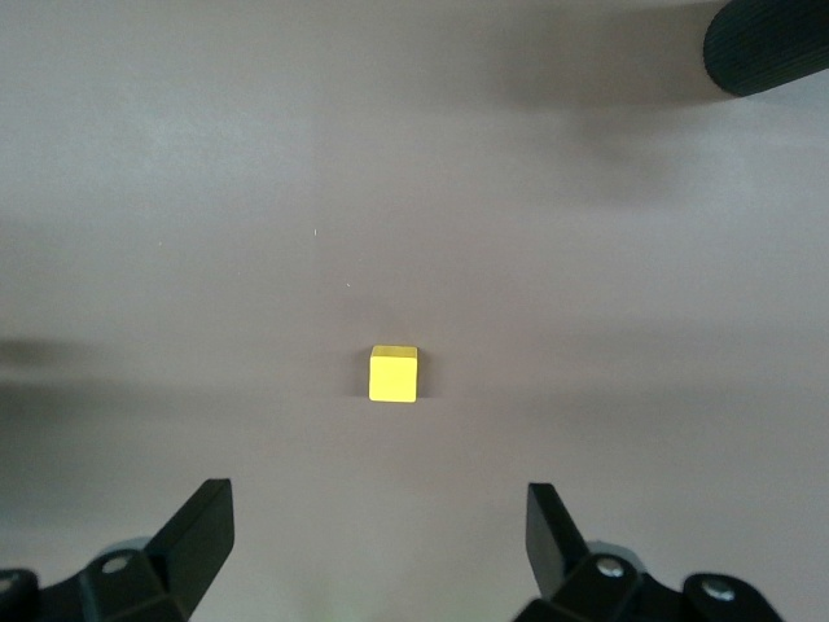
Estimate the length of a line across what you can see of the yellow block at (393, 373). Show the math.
True size ~ 4.9 cm
Edges: (369, 373), (416, 373)
Apparent size = 416 - 369 = 47 px
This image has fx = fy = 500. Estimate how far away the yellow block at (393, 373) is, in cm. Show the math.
Distance = focal length * true size / apparent size = 500 * 4.9 / 47 = 52.1 cm
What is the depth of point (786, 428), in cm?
59.1
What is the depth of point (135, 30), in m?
0.511
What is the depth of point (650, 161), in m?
0.532
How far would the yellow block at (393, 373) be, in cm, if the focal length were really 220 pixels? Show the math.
Distance = focal length * true size / apparent size = 220 * 4.9 / 47 = 22.9 cm
